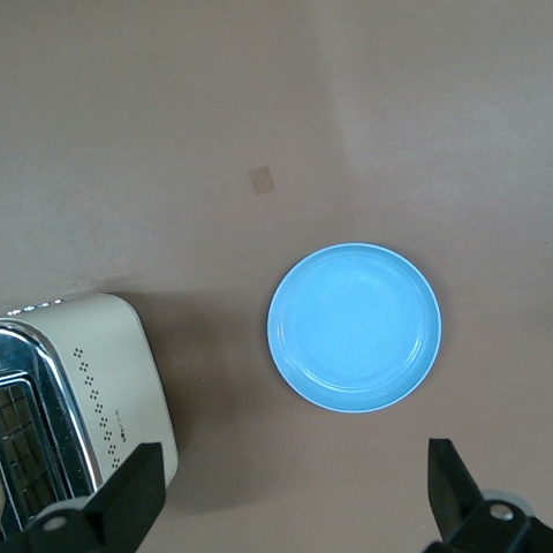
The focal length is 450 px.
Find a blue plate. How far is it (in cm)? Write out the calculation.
Position in the image: (353, 322)
Edges: (267, 327), (440, 327)
Apparent size = 440 − 267 = 173 px
Physical size ≈ 19.9 cm
Distance = focal length × physical size ÷ apparent size = 450 × 19.9 ÷ 173 = 51.8 cm
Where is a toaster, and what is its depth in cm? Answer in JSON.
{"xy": [59, 388], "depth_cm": 35.8}
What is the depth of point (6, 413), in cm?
36.3
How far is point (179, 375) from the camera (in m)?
0.541
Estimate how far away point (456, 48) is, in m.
0.499
